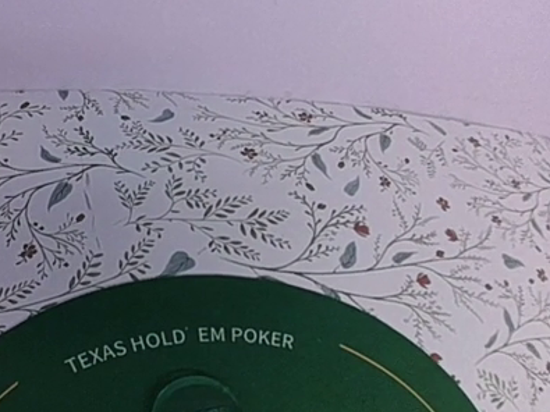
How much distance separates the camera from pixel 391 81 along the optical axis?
0.527m

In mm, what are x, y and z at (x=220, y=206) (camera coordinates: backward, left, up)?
(-402, 46, -1)

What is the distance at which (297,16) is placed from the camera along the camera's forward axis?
1.428ft

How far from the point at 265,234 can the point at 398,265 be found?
12.6cm

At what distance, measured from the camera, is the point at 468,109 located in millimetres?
586

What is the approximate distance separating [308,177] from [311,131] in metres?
0.066

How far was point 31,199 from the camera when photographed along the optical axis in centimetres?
35.4

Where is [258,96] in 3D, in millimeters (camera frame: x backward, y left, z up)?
(-506, 17, 118)

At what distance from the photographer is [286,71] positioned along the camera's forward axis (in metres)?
0.489

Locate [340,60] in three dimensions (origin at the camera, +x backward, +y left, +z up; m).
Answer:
(-0.490, -0.072, 0.155)

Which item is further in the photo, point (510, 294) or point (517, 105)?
point (517, 105)

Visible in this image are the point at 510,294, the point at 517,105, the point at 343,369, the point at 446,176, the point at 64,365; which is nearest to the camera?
the point at 64,365

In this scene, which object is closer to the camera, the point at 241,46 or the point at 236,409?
the point at 236,409

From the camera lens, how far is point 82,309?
0.310 m

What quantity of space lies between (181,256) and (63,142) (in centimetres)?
15.8

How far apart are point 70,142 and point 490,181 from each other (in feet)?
1.533

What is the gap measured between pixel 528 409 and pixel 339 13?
0.412 m

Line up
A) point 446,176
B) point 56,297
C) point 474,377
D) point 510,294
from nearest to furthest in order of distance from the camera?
point 56,297 < point 474,377 < point 510,294 < point 446,176

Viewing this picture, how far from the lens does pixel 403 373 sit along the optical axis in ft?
1.154

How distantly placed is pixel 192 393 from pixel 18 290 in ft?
0.484

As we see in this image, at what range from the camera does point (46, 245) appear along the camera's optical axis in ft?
1.095

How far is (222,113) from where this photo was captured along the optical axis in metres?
0.474

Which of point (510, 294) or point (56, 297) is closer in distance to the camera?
point (56, 297)
